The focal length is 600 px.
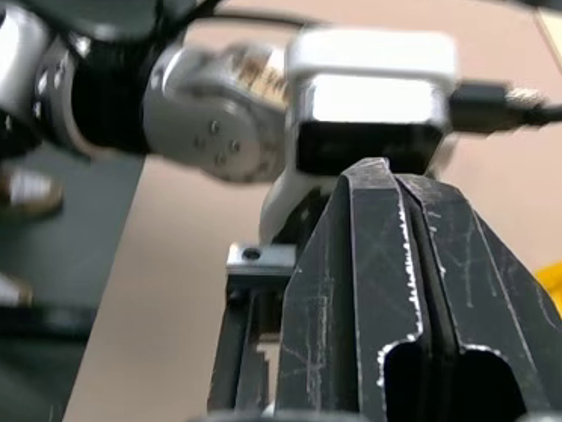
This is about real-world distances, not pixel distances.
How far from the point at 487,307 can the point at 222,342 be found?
0.350ft

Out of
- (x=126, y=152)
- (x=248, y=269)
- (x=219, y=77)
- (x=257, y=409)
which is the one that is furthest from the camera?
(x=126, y=152)

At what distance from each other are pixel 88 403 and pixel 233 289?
16.3 centimetres

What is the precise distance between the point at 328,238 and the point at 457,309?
0.059ft

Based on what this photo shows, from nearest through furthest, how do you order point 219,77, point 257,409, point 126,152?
point 257,409 < point 219,77 < point 126,152

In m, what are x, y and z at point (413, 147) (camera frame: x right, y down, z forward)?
(0.035, -0.017, 0.156)

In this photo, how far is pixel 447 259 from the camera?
0.067 meters

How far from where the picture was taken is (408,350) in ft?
0.194

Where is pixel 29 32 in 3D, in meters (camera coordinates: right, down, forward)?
(-0.119, -0.085, 0.290)

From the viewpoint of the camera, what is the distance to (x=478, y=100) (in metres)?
0.175

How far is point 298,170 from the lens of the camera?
0.168m

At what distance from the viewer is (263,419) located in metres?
0.048

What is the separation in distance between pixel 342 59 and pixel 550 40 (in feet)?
1.871

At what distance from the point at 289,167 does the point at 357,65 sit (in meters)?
0.036

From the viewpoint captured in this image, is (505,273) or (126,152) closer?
(505,273)

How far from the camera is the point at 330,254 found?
0.231 ft

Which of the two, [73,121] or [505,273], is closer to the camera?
[505,273]

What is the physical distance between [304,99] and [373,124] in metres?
0.020

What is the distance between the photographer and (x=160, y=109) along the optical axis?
0.882 feet

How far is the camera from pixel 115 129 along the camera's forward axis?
0.292 metres

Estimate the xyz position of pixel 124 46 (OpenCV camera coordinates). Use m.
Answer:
(-0.071, -0.075, 0.275)

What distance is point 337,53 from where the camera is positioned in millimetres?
160
